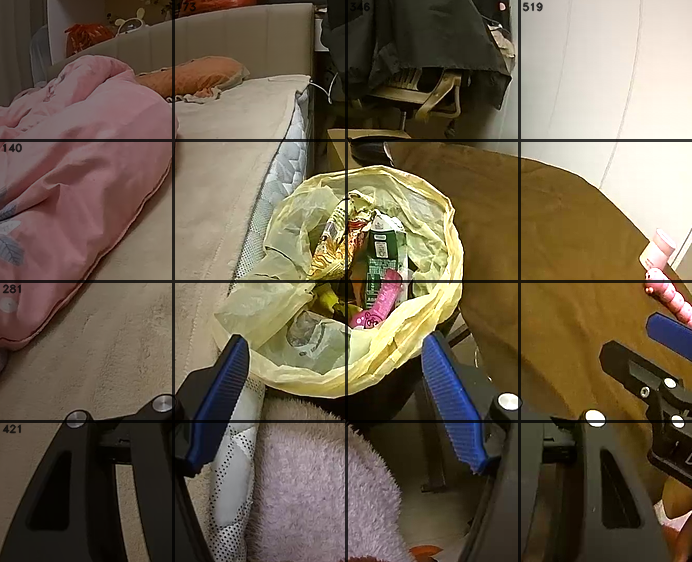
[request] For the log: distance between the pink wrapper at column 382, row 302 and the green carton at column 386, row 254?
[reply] about 5.1 cm
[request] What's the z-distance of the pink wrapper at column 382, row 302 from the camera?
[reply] about 33.2 cm
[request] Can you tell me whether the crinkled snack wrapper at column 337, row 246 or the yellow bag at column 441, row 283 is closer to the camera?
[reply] the yellow bag
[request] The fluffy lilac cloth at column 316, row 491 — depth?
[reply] about 20.9 cm
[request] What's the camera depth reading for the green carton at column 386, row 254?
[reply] about 34.0 cm
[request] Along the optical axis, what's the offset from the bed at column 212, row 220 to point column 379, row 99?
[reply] about 79.9 cm
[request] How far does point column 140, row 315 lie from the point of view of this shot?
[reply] about 22.6 cm
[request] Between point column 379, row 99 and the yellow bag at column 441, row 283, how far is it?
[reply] about 113.6 cm
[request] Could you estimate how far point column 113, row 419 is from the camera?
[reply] about 6.8 cm
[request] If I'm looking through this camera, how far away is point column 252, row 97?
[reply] about 76.9 cm
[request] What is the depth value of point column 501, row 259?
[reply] about 31.3 cm
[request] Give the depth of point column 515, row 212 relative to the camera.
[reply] about 39.2 cm
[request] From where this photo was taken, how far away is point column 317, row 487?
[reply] about 21.1 cm
